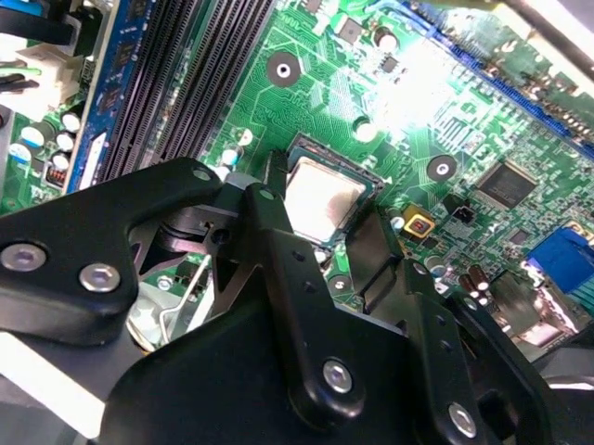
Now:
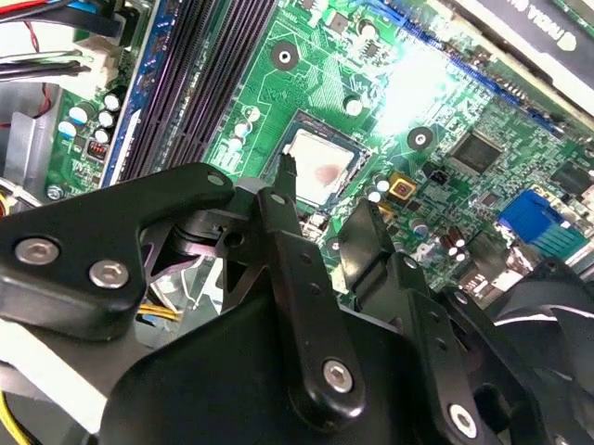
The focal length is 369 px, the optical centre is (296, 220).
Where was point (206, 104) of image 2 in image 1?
[188, 123]
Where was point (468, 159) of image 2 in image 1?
[497, 193]
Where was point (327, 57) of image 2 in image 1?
[334, 72]
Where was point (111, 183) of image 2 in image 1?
hidden
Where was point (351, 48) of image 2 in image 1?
[364, 62]
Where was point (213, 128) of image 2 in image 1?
[196, 152]
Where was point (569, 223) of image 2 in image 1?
out of view
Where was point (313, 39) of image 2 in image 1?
[318, 50]
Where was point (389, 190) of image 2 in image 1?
[404, 227]
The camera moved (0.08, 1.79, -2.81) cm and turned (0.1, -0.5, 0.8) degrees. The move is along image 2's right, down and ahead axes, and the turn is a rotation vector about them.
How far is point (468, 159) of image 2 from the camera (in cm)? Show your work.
Match in image 1: (497, 193)
Lens distortion: small
Corrected for the turn = (497, 193) rotated by (-0.1, 0.5, -0.8) degrees = (501, 191)
Disparity in x = 501 − 468 = 33 px
Pixels from centre = 501 − 296 = 205 px
Depth = (focal length × move right − pixels from centre × move ahead) ÷ disparity = (369 × 0.08 − 205 × (-2.81)) ÷ 33 = (29.52 − (-576.05)) ÷ 33 = 605.57 ÷ 33 = 18.4 cm
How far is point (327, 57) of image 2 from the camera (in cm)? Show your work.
Match in image 1: (334, 72)
Lens distortion: small
Corrected for the turn = (334, 72) rotated by (-0.1, 0.5, -0.8) degrees = (335, 72)
Disparity in y = 72 − 57 = 15 px
Pixels from centre = 72 − 220 = -148 px
Depth = (focal length × move down − pixels from centre × move ahead) ÷ disparity = (369 × 1.79 − (-148) × (-2.81)) ÷ 15 = (660.51 − 415.88) ÷ 15 = 244.63 ÷ 15 = 16.3 cm
